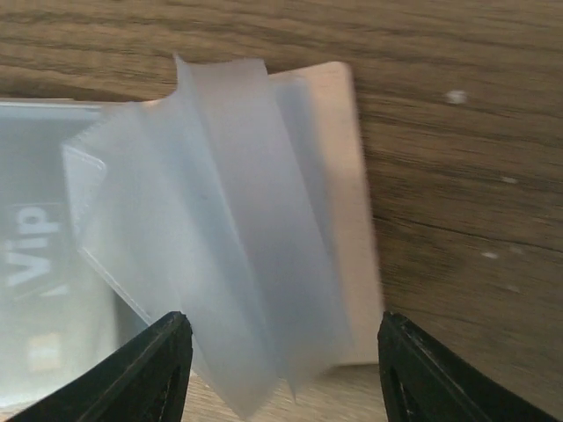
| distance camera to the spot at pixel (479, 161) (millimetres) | 122 |
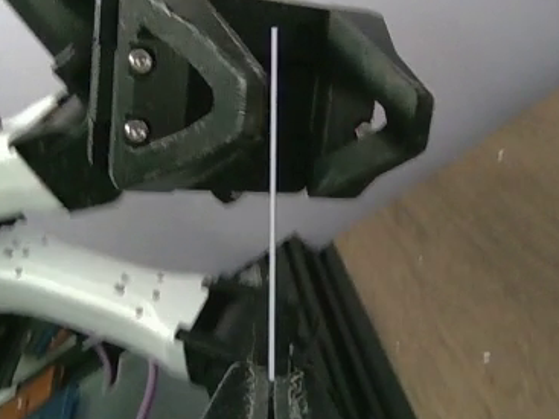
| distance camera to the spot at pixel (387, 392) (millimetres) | 496 |
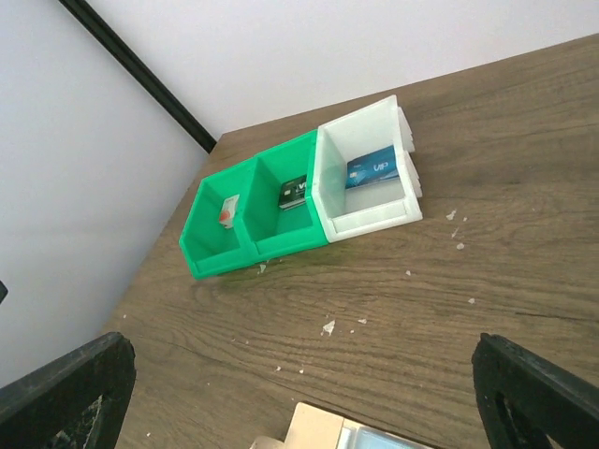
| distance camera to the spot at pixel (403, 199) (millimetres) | 419 |
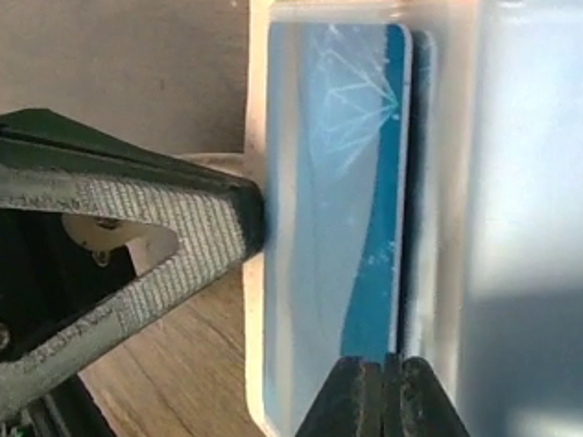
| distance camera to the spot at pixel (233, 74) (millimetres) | 180 |
